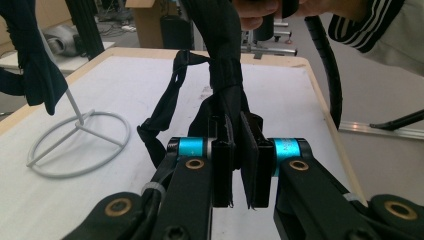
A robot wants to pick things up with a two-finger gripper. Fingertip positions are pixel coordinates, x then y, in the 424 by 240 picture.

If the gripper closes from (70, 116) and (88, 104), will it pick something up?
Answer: Yes

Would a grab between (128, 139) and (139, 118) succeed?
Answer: No

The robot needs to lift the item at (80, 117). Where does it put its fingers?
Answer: [[35, 149], [86, 113]]

